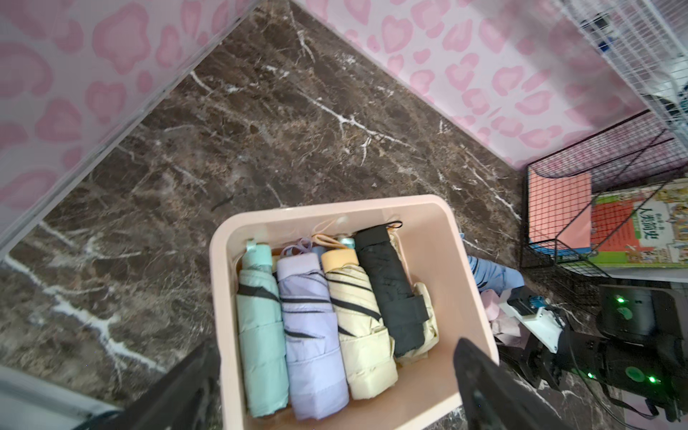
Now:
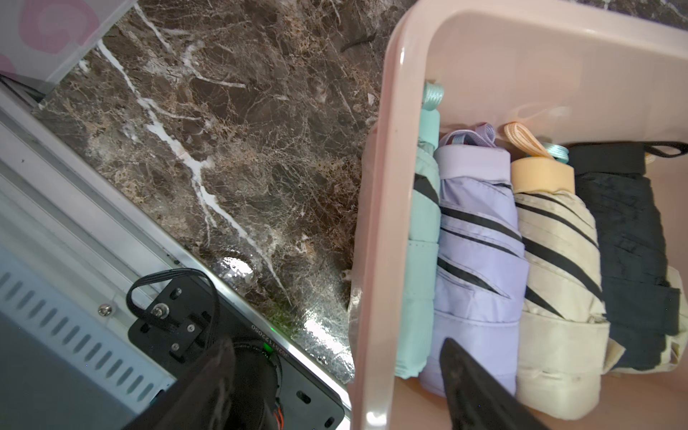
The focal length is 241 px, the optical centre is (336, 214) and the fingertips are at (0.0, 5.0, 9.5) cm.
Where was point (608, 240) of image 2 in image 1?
[379, 282]
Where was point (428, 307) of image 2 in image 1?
[278, 363]
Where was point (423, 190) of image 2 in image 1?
[261, 295]
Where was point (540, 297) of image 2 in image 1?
[345, 330]
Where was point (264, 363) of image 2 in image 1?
out of view
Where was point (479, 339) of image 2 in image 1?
[313, 369]
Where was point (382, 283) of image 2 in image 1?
[224, 369]
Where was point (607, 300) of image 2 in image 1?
[384, 316]
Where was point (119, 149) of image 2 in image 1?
[26, 335]
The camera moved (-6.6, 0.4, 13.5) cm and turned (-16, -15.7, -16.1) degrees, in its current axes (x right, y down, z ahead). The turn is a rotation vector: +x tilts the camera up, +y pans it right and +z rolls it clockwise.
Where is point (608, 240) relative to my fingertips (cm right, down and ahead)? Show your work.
In image 1: (379, 282)
Lens distortion: small
Corrected for the turn = (379, 282) rotated by (16, 15.7, 16.1) degrees = (436, 235)
Parallax in x = 436 - 608 = -172 px
Pixels from centre = 436 - 336 = 100 px
Depth = (focal length * move right - pixels from centre * move ahead) / parallax = (241 * (-6.6) - 100 * 13.5) / (-172) = (-1590.6 - 1350) / (-172) = -2940.6 / (-172) = 17.1 cm
Right of the camera: about 19.4 cm
Down from the camera: about 1.7 cm
From the fingertips = (right, down, depth) - fingertips = (19.4, 1.7, 17.1) - (0.0, 5.0, 9.5) = (19.4, -3.3, 7.6) cm
Between the fingers? no
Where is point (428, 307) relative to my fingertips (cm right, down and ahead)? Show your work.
In image 1: (278, 363)
Lens distortion: small
Corrected for the turn = (278, 363) rotated by (16, 15.7, 16.1) degrees = (323, 269)
Parallax in x = 323 - 428 = -105 px
Pixels from centre = 323 - 336 = -13 px
Depth = (focal length * move right - pixels from centre * move ahead) / parallax = (241 * (-6.6) - (-13) * 13.5) / (-105) = (-1590.6 - (-175.5)) / (-105) = -1415.1 / (-105) = 13.5 cm
Right of the camera: about 5.2 cm
Down from the camera: about 4.8 cm
From the fingertips = (right, down, depth) - fingertips = (5.2, 4.8, 13.5) - (0.0, 5.0, 9.5) = (5.2, -0.2, 4.0) cm
Between the fingers? no
